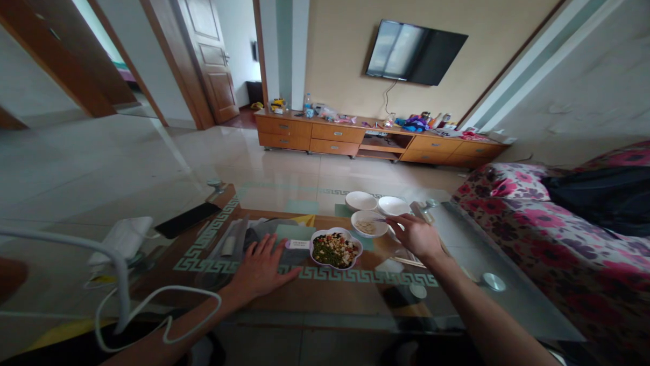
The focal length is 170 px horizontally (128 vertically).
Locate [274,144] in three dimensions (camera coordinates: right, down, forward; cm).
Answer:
(-53.6, -54.0, 179.0)

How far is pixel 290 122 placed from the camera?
160.4 cm

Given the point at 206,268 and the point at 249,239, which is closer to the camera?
the point at 206,268

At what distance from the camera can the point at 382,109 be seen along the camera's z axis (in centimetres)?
194.7

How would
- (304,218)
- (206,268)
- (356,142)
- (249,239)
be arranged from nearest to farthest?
(206,268) → (249,239) → (304,218) → (356,142)

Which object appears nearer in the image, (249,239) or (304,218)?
(249,239)

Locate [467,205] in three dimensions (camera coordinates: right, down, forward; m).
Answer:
(1.046, 0.219, 1.211)

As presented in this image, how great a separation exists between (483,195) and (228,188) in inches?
59.60

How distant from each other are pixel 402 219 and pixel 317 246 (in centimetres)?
24.8

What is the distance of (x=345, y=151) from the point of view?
5.974 feet

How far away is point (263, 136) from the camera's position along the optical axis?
1.717m

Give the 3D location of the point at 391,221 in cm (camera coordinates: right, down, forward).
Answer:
(17.3, 13.2, 42.8)

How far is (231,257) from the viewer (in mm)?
719

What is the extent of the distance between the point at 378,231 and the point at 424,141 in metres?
1.673

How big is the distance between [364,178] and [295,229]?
4.985 feet

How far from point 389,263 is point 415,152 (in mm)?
1608

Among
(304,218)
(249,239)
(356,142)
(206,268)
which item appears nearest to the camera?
(206,268)

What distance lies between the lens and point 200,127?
224.0 cm

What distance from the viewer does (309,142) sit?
175.2 centimetres

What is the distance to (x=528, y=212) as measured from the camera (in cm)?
86.4

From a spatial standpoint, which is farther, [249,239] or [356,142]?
[356,142]

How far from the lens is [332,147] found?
1.772 meters

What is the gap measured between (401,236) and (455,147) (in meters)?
2.037
